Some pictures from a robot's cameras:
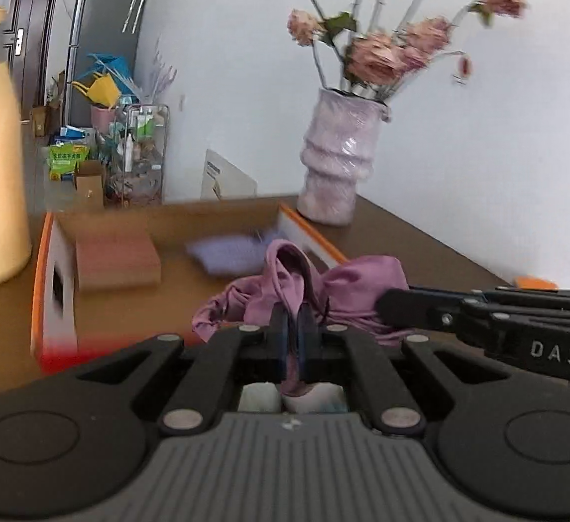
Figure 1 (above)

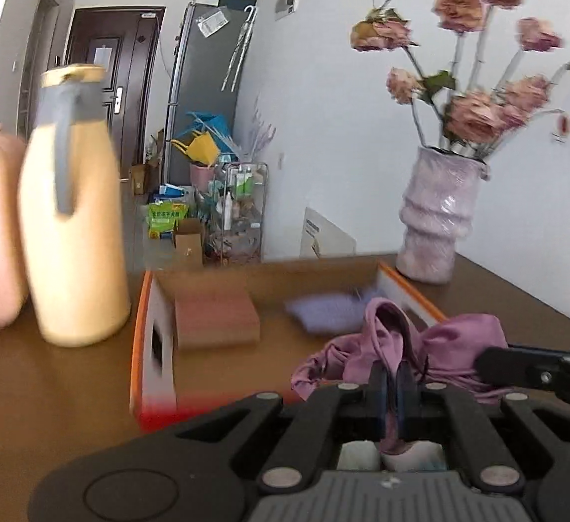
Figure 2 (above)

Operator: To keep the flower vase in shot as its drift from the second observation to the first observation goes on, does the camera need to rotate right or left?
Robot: left
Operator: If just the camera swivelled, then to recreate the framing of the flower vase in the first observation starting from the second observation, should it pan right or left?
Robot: right
